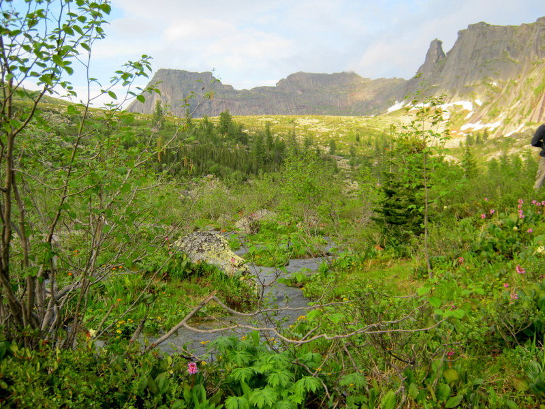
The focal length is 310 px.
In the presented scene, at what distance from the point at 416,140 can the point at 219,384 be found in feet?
19.2

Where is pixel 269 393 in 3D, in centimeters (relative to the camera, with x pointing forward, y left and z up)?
(223, 2, -134)

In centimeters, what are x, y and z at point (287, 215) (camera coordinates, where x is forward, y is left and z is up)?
(605, -30, -20)

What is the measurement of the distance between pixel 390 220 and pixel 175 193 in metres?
7.64

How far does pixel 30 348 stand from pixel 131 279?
392 centimetres

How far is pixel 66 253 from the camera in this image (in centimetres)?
286

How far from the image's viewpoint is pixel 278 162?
51.8 metres

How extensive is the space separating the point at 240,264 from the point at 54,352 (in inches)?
179

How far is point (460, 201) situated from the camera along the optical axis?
11891 millimetres

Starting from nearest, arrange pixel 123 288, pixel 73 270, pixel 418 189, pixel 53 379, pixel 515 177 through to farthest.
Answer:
pixel 53 379 < pixel 73 270 < pixel 123 288 < pixel 418 189 < pixel 515 177

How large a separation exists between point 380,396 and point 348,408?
0.30 m

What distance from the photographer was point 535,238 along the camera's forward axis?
5.36 m

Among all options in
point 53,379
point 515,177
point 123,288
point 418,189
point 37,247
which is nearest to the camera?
point 53,379

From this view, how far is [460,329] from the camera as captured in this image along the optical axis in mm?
3137

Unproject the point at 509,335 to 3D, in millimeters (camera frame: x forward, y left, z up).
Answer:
(3309, -2501, -1381)

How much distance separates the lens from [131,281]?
6000 mm

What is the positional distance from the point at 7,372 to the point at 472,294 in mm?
5623

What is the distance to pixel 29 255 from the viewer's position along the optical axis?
220 centimetres

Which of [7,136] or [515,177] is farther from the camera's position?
[515,177]

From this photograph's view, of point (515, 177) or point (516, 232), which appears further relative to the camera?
point (515, 177)

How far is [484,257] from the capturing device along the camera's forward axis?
5.95m

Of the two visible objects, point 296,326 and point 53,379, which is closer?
point 53,379

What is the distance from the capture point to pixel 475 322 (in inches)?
133
